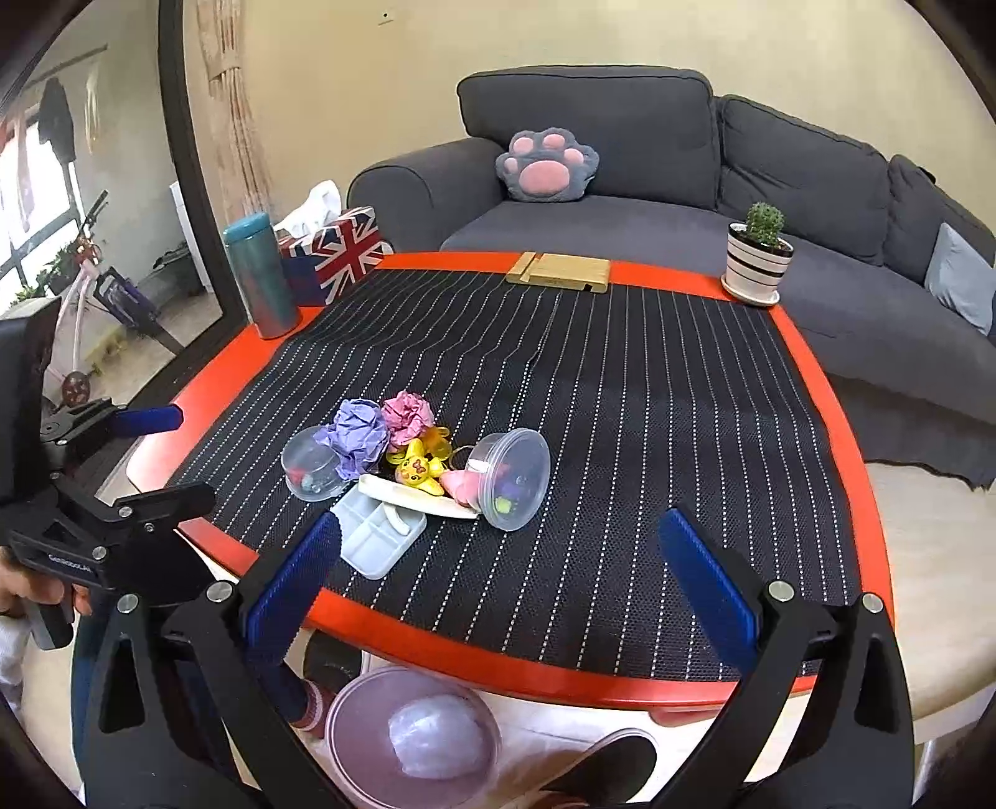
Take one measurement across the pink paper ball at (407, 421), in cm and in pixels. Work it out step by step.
True size ≈ 3.1 cm
Edges: (393, 398), (417, 437)
Size in pixels = √((417 − 393)² + (437 − 398)²) = 46 px
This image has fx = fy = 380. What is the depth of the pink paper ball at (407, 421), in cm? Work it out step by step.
Depth = focal length × true size / size in pixels = 380 × 3.1 / 46 = 25.6 cm
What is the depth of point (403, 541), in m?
0.213
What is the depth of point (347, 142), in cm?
105.3
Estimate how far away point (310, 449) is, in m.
0.253
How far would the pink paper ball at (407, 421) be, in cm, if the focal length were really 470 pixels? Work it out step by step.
Depth = focal length × true size / size in pixels = 470 × 3.1 / 46 = 31.7 cm
